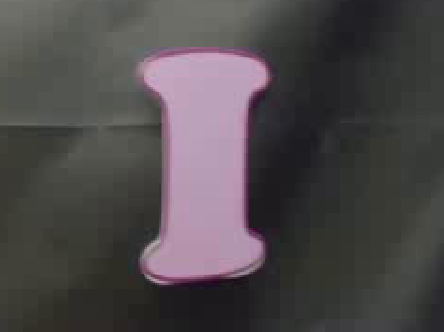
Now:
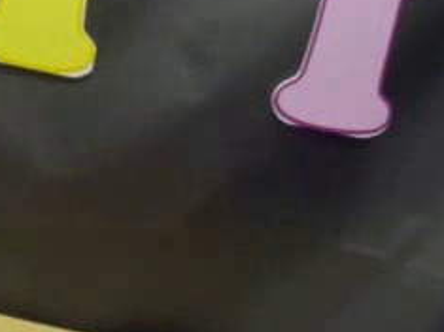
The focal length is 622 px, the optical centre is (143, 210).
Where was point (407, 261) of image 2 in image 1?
out of view
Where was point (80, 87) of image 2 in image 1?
out of view
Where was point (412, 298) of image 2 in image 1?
out of view
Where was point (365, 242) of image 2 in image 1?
out of view
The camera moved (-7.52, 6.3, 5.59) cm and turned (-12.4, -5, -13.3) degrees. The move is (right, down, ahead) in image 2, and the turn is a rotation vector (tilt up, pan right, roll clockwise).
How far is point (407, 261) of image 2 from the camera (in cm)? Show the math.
Same point in image 1: out of view, so can't triangulate
Depth by eye ≈ 80.6 cm
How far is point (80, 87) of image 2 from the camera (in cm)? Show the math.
Same point in image 1: out of view, so can't triangulate
Depth by eye ≈ 70.3 cm
